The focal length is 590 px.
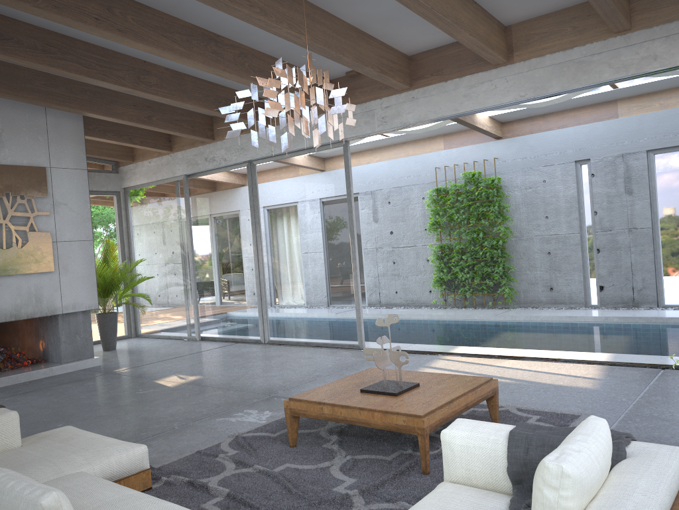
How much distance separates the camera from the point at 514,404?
15.4 feet

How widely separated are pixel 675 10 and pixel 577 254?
534 cm

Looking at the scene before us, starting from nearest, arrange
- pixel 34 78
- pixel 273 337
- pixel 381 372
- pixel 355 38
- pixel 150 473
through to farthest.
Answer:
pixel 150 473 < pixel 381 372 < pixel 355 38 < pixel 34 78 < pixel 273 337

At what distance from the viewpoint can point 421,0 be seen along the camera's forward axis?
4.74m

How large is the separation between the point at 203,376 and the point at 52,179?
3343 mm

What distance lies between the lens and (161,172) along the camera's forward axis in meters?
9.97

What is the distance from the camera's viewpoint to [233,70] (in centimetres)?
627

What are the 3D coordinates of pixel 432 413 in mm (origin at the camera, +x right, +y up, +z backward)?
(548, -936, -3481)

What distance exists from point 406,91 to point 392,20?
1101mm

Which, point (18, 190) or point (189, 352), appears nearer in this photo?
point (18, 190)

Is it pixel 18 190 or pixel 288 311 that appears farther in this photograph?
pixel 288 311

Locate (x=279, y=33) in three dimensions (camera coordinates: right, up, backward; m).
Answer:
(-0.54, 1.98, -5.26)

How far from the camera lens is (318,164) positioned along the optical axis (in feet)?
26.3

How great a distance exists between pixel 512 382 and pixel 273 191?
15.0 ft

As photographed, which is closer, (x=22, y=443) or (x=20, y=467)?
(x=20, y=467)

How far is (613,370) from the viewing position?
5.52 m

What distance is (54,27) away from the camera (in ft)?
19.3

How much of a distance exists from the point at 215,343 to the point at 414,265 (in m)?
4.57

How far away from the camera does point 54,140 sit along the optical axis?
770cm

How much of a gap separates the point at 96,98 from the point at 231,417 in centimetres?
479

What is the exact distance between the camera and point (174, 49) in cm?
569

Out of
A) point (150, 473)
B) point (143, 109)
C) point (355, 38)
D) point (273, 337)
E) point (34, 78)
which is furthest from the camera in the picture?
point (273, 337)

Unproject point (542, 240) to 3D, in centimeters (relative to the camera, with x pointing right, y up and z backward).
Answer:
(355, 25, -1032)
